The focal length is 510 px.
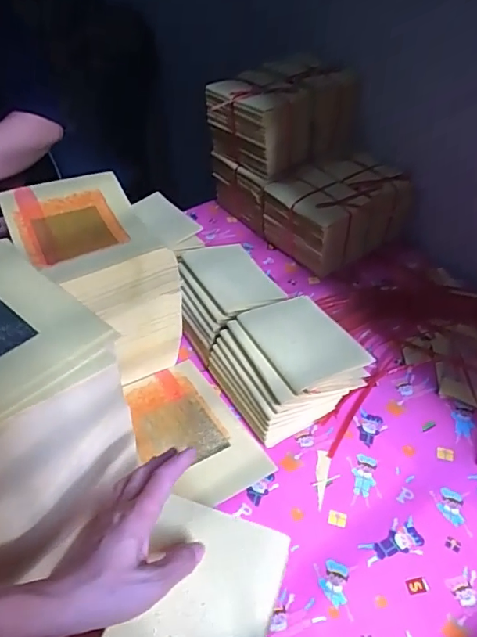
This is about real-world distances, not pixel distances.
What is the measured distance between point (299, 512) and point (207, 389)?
0.218 meters

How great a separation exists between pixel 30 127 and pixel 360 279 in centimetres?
60.5

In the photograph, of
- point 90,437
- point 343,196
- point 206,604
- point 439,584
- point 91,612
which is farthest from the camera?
point 343,196

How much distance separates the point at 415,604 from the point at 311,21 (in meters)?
0.804

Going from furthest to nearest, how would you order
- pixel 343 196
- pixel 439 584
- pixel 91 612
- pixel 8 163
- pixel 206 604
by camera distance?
pixel 343 196 > pixel 8 163 > pixel 439 584 > pixel 206 604 > pixel 91 612

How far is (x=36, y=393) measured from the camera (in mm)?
390

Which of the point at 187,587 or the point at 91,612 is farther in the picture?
the point at 187,587

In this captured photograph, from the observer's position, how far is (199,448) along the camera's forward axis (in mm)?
671

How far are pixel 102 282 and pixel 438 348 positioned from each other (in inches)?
20.35

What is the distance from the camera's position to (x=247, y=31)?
2.592 ft

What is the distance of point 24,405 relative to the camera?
1.251 ft

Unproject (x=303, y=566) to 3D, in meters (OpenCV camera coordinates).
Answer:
(0.072, 0.276, 0.567)

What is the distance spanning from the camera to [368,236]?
926mm

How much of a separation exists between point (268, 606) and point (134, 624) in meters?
0.102

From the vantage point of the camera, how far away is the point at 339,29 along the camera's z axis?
824mm

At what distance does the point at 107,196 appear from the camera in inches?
29.03

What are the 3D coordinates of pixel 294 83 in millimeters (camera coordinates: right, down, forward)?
(100, -418, 908)

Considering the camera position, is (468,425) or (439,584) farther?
(468,425)

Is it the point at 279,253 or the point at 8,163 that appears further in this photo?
the point at 279,253

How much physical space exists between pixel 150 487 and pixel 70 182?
0.479 m

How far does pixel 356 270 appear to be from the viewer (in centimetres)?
93.0

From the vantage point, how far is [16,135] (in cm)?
78.7

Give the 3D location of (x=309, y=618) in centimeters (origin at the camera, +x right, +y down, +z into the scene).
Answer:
(7.4, 31.3, 53.2)
